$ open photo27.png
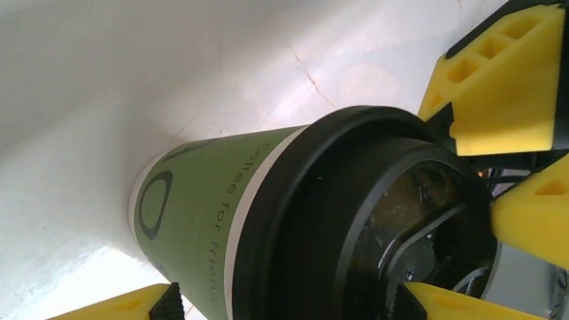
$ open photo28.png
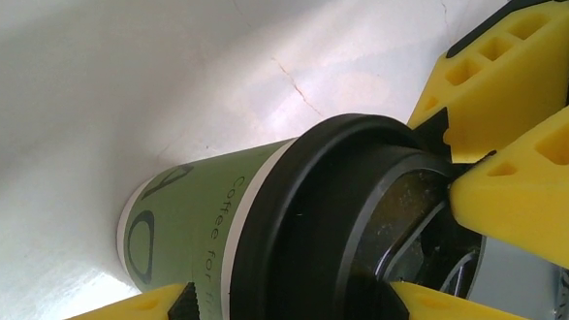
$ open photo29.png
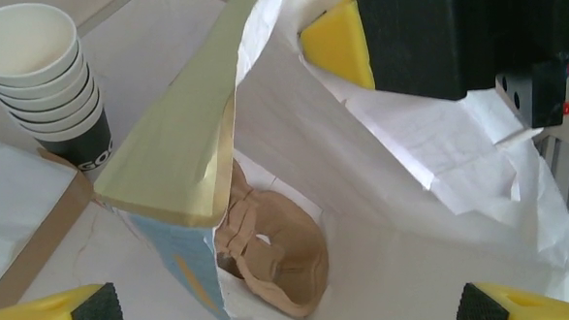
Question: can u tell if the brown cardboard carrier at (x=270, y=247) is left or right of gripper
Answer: left

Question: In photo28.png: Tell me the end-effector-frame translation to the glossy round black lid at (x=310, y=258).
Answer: right: 0.2 in / up: 0.7 in / back: 0.2 in

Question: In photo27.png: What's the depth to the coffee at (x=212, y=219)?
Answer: 4.1 in

